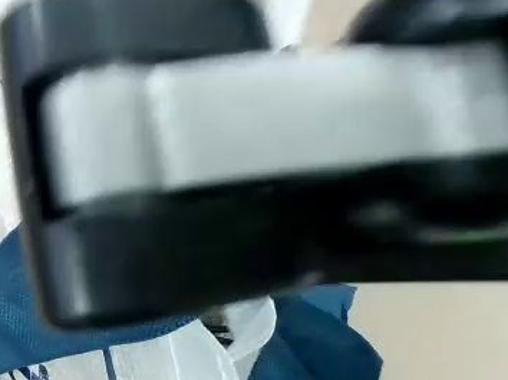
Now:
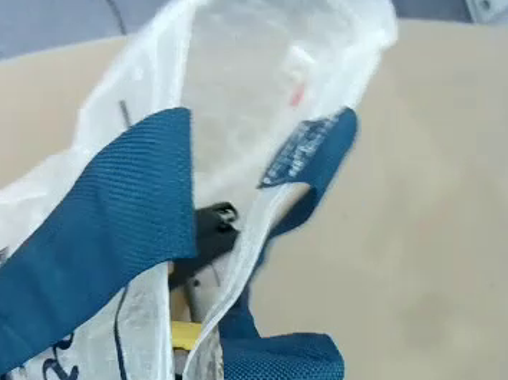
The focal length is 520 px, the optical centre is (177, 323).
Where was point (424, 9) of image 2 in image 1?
out of view
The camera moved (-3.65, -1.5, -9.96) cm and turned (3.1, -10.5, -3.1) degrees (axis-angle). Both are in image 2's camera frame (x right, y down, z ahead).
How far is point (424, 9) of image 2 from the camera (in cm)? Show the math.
Match in image 1: out of view, so can't triangulate
Depth by eye ≈ 139.1 cm
